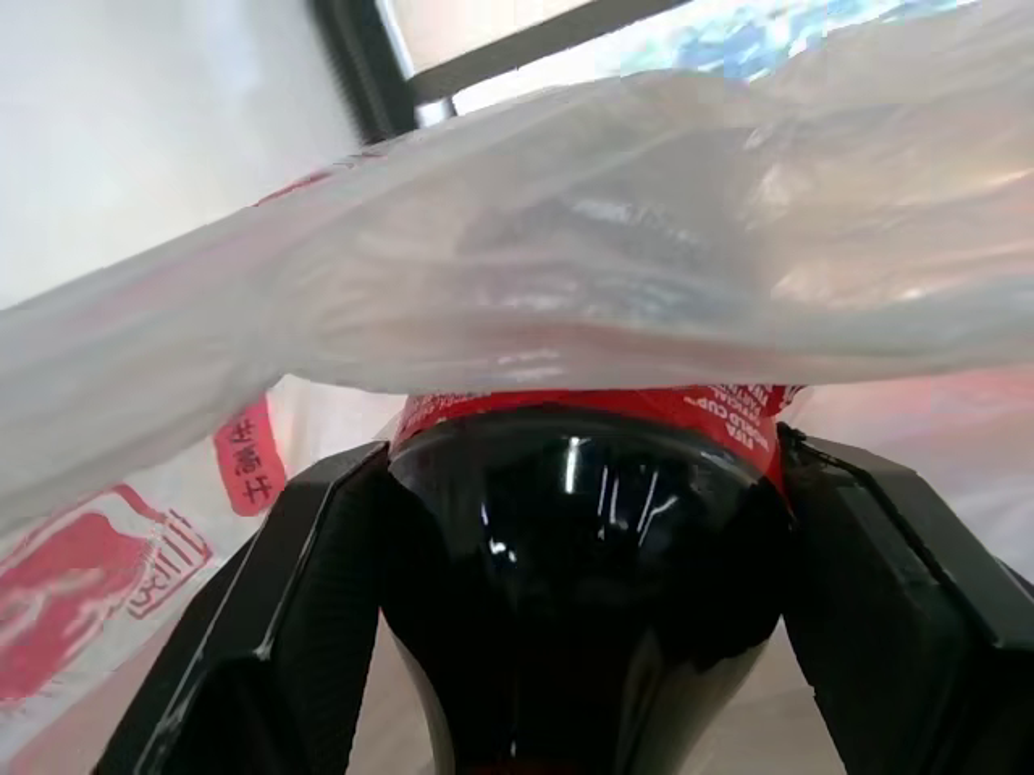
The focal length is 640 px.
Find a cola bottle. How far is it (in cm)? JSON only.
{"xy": [587, 556], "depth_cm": 7.2}
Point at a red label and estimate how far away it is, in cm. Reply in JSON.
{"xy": [734, 415], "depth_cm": 8.3}
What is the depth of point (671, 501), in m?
0.074
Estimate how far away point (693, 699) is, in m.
0.080
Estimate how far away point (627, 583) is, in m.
0.072
